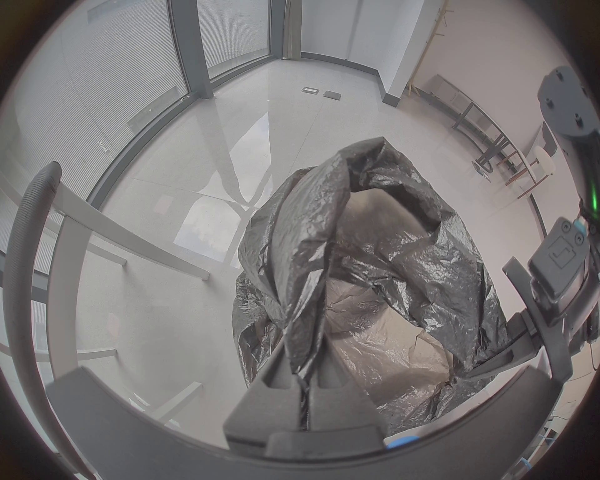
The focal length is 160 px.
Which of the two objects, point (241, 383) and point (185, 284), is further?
point (185, 284)

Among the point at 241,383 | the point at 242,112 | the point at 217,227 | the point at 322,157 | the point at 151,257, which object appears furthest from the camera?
the point at 242,112

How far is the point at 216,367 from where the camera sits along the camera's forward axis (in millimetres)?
345

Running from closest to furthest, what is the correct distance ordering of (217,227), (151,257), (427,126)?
(151,257), (217,227), (427,126)

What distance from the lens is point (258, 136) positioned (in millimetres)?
680

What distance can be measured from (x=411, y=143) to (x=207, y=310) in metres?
1.323

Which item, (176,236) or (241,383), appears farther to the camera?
(176,236)

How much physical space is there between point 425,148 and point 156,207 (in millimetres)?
1528

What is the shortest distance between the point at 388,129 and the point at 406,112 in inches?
22.12

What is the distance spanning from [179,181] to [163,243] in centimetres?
27.7

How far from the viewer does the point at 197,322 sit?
38.9cm

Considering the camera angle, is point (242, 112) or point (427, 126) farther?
point (427, 126)

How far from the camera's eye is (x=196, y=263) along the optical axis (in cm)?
45.5

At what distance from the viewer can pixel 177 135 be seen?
68.0cm

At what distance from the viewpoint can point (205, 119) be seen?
2.402ft

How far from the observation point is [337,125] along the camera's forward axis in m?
0.761

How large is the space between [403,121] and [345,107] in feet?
1.546

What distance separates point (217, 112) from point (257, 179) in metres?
0.676

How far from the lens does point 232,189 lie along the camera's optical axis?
1.837 ft

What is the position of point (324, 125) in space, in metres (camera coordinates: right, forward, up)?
(0.135, 0.750, 0.622)

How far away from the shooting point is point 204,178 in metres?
0.573

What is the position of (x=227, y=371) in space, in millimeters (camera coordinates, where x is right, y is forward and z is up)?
(-198, 344, -355)

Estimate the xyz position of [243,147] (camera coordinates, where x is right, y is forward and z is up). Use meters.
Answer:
(-0.250, 0.645, 0.420)
